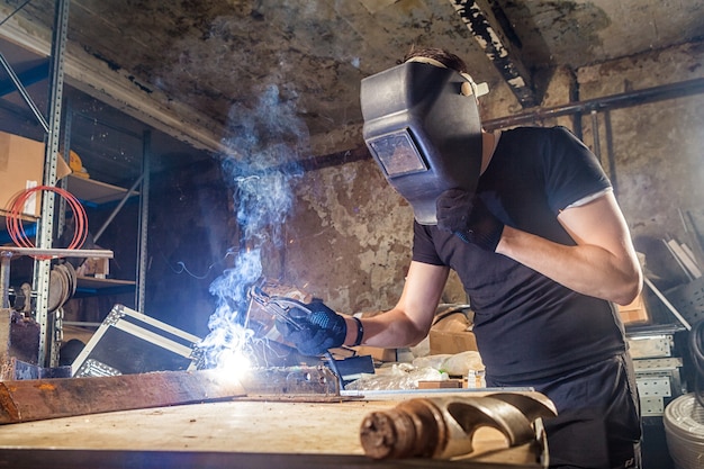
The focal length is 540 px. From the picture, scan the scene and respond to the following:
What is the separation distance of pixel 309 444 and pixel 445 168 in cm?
89

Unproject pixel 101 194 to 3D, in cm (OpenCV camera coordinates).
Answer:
(-224, -36, 481)

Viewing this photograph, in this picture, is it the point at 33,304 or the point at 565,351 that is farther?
the point at 33,304

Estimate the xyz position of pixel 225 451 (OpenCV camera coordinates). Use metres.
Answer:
(-0.16, 0.27, 0.68)

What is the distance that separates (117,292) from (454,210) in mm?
4350

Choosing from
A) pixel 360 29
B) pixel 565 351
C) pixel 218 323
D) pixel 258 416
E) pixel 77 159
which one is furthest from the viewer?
pixel 218 323

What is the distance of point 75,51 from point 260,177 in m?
2.17

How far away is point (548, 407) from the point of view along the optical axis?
0.88m

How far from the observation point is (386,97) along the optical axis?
1391 millimetres

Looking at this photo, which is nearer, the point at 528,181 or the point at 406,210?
the point at 528,181

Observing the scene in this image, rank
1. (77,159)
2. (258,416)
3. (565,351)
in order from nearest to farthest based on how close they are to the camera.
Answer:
(258,416), (565,351), (77,159)

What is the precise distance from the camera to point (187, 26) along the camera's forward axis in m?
3.55

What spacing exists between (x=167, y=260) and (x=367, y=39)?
11.5 ft

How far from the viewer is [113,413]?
48.0 inches

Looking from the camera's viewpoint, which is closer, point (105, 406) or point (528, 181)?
point (105, 406)

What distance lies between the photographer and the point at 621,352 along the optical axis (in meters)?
1.37

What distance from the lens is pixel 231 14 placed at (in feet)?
11.2

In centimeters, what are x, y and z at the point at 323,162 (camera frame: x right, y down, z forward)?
(-28, -71, 526)

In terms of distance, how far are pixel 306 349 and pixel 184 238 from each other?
4594 mm

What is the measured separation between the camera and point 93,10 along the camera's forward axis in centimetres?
338

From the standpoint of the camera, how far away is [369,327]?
1760mm

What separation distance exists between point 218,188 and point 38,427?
4.92 meters

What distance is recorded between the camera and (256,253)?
5496 millimetres
